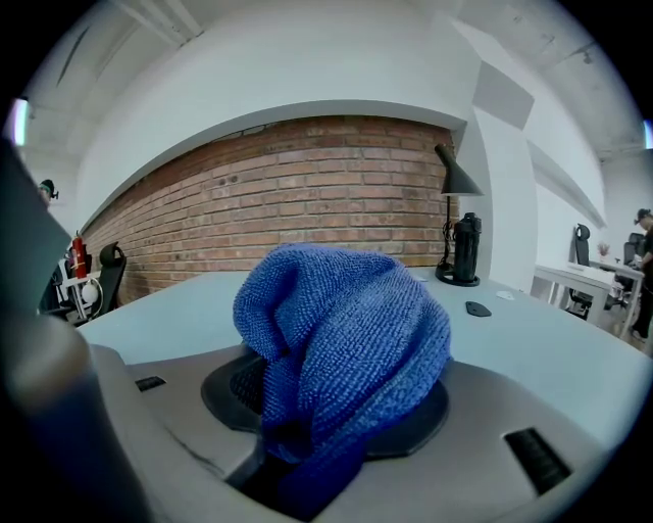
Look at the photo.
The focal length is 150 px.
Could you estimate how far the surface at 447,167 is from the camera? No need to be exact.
16 inches, roughly.
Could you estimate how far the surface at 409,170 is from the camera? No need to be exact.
22 inches, roughly.
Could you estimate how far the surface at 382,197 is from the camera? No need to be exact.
23 inches, roughly.
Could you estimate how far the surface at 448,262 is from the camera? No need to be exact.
20 inches, roughly.
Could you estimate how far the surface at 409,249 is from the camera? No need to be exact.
24 inches, roughly.
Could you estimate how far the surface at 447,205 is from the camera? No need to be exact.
18 inches, roughly.
